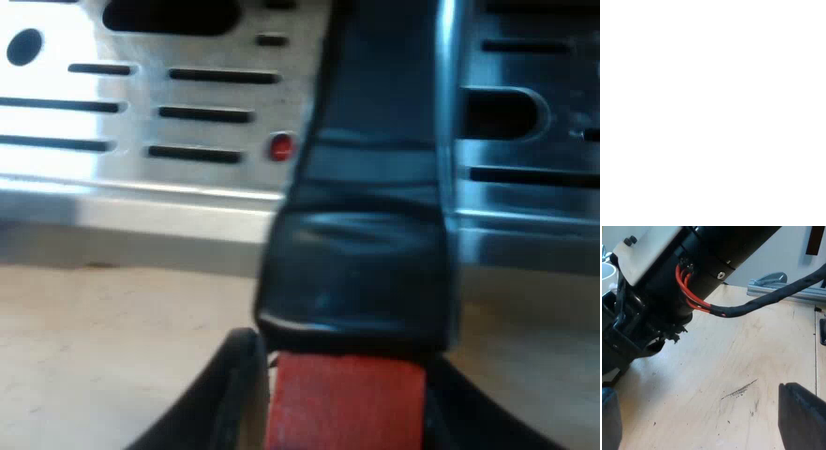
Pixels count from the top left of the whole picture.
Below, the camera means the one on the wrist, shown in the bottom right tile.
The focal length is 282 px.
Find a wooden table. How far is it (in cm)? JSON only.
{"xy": [723, 361], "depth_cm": 41.8}
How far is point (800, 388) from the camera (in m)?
0.111
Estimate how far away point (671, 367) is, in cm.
40.6
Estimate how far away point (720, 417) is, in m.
0.335
